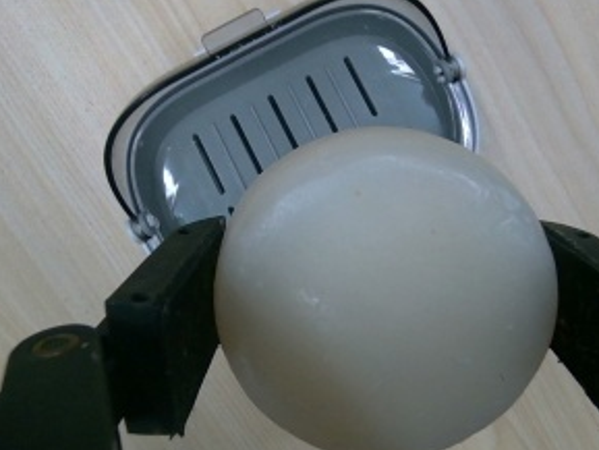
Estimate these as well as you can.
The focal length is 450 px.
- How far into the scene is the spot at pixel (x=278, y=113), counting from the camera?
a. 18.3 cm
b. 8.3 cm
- a. 18.3 cm
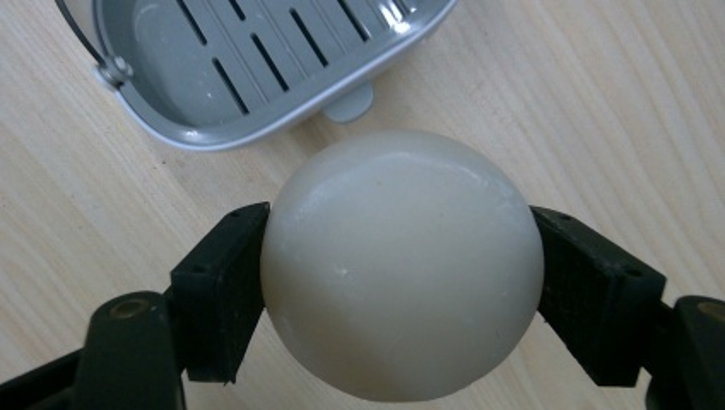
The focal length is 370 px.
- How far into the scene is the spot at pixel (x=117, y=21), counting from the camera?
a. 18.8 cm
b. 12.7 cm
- b. 12.7 cm
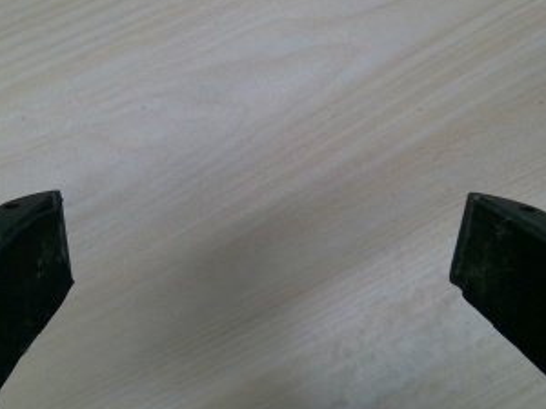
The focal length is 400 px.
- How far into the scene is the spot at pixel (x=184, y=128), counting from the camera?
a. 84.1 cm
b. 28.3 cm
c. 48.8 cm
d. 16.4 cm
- d. 16.4 cm
